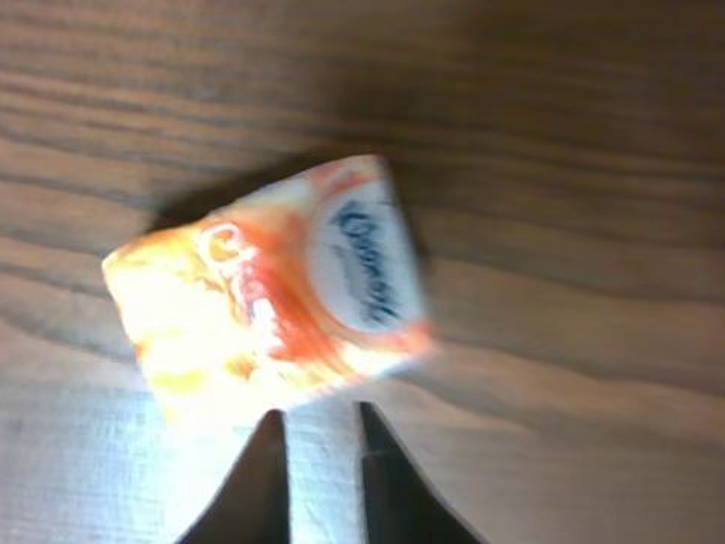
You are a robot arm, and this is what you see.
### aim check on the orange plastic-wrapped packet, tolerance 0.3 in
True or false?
False

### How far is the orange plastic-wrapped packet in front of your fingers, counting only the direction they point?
1.3 in

